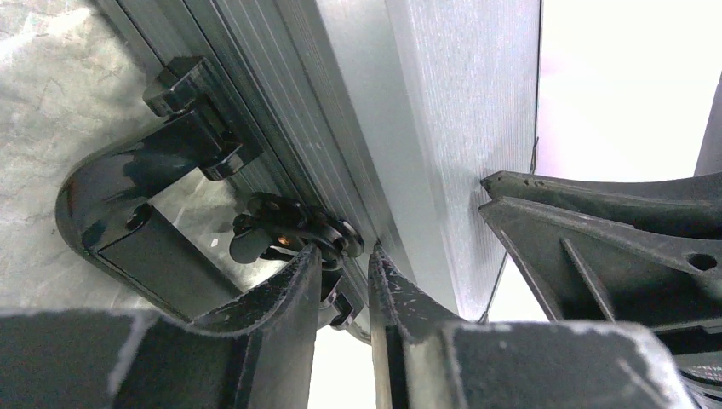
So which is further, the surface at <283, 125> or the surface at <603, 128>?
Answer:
the surface at <603, 128>
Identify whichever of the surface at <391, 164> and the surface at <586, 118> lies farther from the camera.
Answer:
the surface at <586, 118>
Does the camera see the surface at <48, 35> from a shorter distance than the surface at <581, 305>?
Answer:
yes
